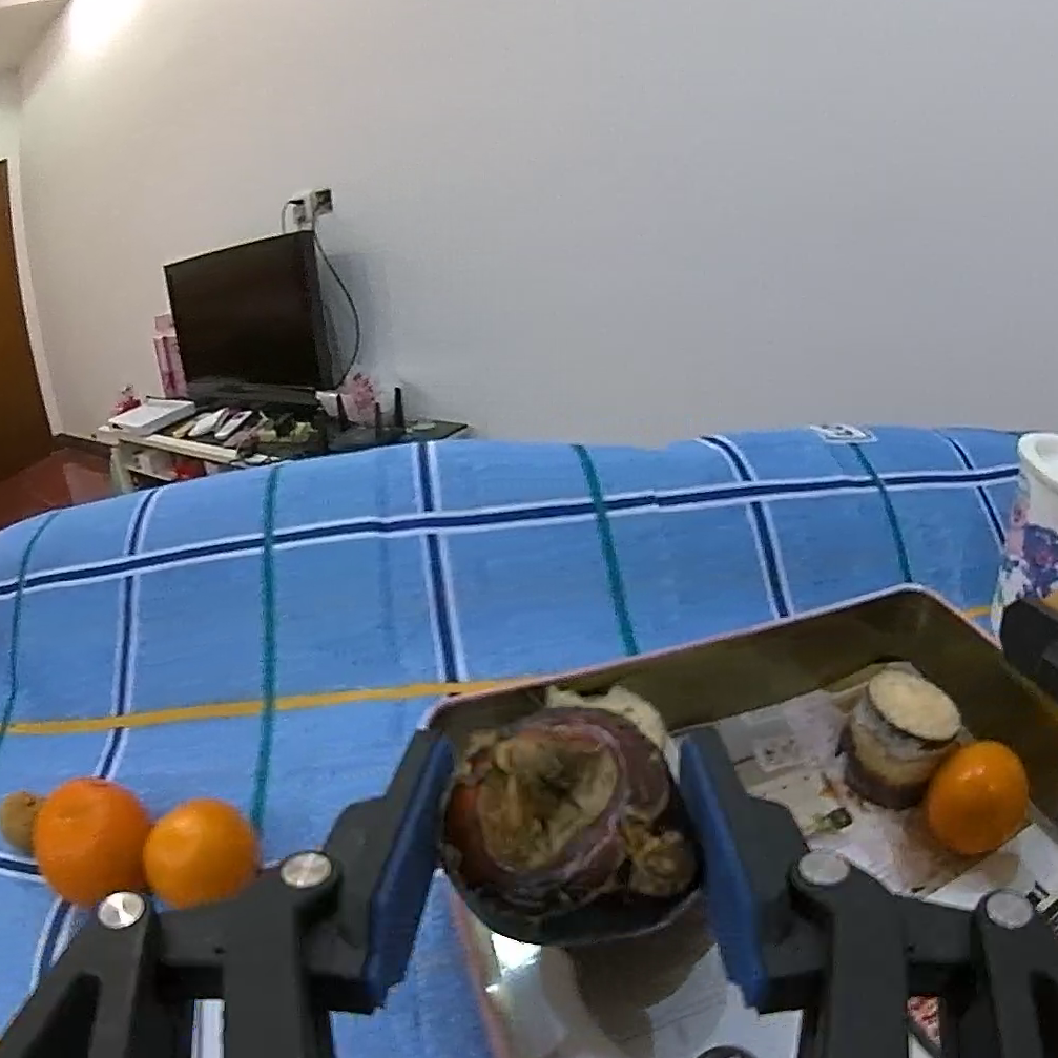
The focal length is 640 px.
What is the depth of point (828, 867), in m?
0.074
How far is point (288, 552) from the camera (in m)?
0.276
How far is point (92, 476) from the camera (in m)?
2.795
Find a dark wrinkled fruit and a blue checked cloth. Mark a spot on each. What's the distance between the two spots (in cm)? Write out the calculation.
Dark wrinkled fruit: pixel (557, 809), depth ≈ 9.5 cm
Blue checked cloth: pixel (411, 572), depth ≈ 27.9 cm
Difference in the image plane ≈ 7.8 cm
Depth difference = 27.9 - 9.5 = 18.4 cm
Straight-line distance = sqrt(difference in the image plane^2 + depth difference^2) = sqrt(7.8^2 + 18.4^2) = 20.0 cm
